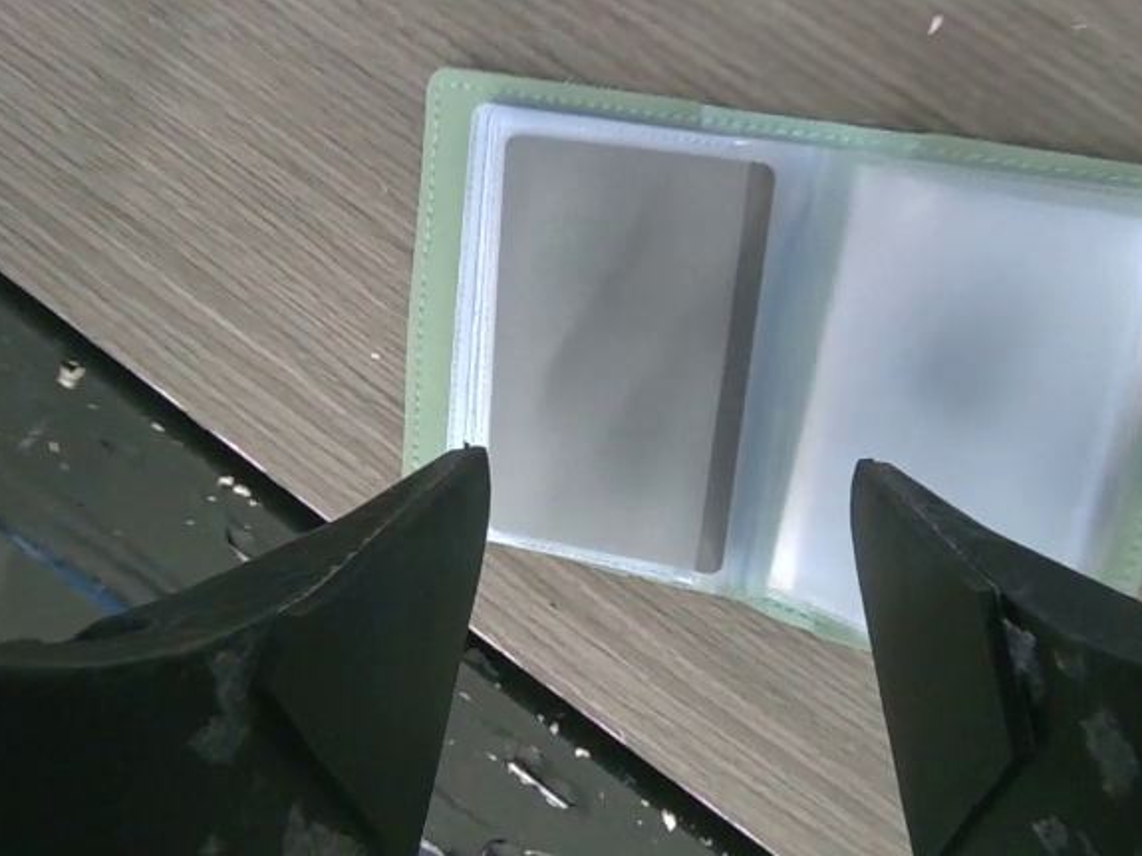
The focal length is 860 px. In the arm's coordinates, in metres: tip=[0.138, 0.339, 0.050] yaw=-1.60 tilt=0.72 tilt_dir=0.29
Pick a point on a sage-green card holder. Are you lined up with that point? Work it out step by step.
Sage-green card holder: pixel (739, 300)
Going straight down, the gripper lands at: (699, 438)
Offset right in the image ≈ 0.007 m
Offset up in the image ≈ 0.028 m
Image right, in the arm's axes = (cos(yaw), sin(yaw)) = (cos(-1.60), sin(-1.60)) = (-0.029, -1.000)
Image up, in the arm's axes = (-sin(yaw), cos(yaw)) = (1.000, -0.029)
Move = offset right × image right + offset up × image up = 0.007 × (-0.029, -1.000) + 0.028 × (1.000, -0.029) = (0.028, -0.008) m
Target = tip + move = (0.138, 0.339) + (0.028, -0.008) = (0.166, 0.331) m
Distance to move = √(0.028² + (-0.008)²) = 0.029 m
Lined up (within 0.02 m)? 0.029 ≥ 0.02, so no
